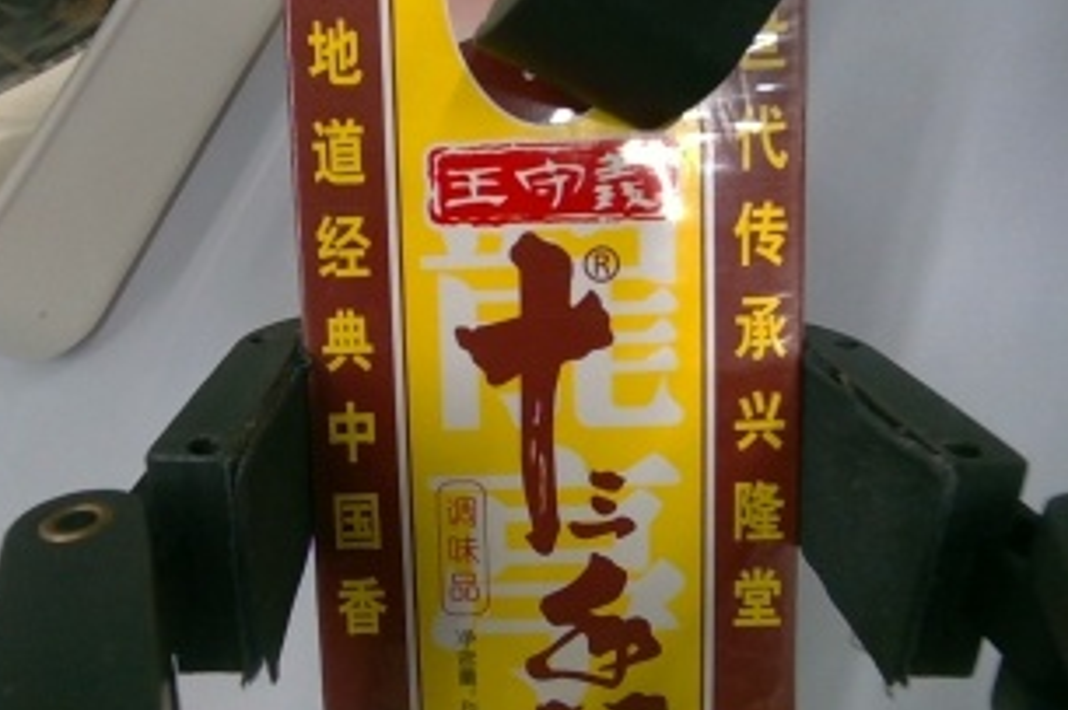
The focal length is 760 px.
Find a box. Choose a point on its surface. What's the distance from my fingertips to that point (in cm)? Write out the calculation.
Where the fingertips would meet: at (535, 372), depth ≈ 11.2 cm
Box: at (551, 257), depth ≈ 7.7 cm
Ahead = object depth - fingertip depth = 7.7 - 11.2 = -3.5 cm
Right of the fingertips ≈ -0.2 cm
Down from the fingertips ≈ -1.4 cm
Distance = √(ahead² + right² + down²) = √((-3.5)² + (-0.2)² + (-1.4)²) = 3.8 cm
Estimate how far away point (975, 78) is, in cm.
15.2
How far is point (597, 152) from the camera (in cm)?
7.7
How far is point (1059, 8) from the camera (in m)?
0.151
